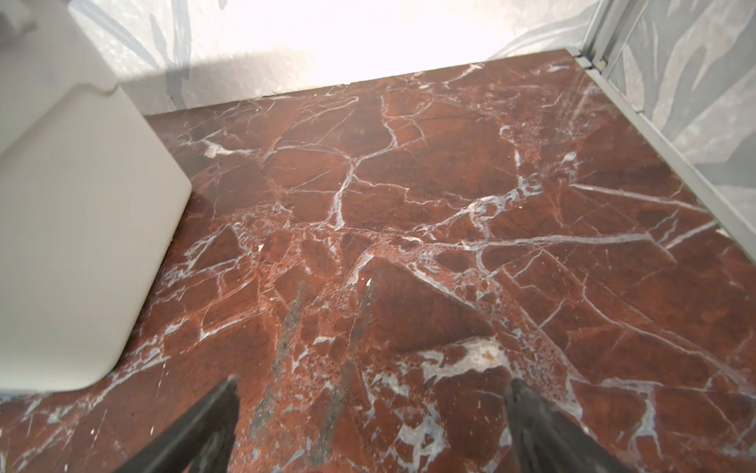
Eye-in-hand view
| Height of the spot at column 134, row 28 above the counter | 0.082 metres |
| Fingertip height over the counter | 0.075 metres |
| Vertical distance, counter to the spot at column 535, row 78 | 0.000 metres |
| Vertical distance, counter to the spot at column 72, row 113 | 0.108 metres |
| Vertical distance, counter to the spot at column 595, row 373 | 0.000 metres |
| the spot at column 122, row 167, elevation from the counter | 0.066 metres |
